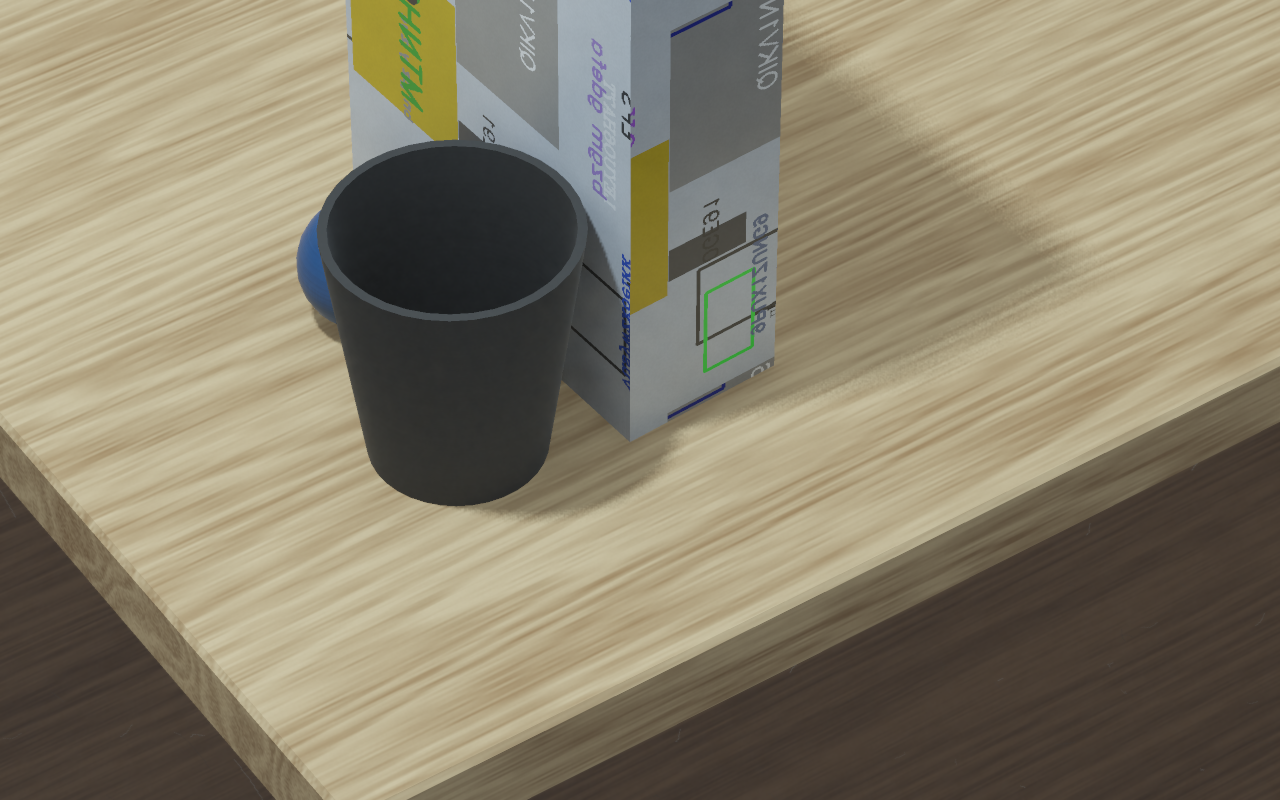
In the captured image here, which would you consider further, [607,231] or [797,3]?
[797,3]

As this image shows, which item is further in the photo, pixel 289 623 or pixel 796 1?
pixel 796 1

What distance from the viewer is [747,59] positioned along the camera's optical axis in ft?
5.42

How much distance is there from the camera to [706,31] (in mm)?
1633

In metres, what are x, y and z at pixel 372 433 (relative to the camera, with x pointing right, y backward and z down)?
(-0.082, -1.698, 0.010)

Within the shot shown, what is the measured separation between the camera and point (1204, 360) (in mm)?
1754

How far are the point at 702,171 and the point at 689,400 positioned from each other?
0.305 feet

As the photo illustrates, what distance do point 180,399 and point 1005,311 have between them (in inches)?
10.37

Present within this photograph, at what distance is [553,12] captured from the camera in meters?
1.64

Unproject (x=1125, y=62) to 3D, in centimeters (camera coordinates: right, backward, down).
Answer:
(16.2, -185.9, -11.3)

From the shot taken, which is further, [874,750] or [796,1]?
[874,750]

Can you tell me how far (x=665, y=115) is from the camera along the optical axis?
1643mm

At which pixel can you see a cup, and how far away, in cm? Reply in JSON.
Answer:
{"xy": [454, 255], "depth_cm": 171.5}

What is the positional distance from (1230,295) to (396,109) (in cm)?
27.3

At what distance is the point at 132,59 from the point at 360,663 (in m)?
0.29

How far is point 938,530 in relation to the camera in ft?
5.58

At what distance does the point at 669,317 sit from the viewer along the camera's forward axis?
1701 millimetres

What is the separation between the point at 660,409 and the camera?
5.661ft
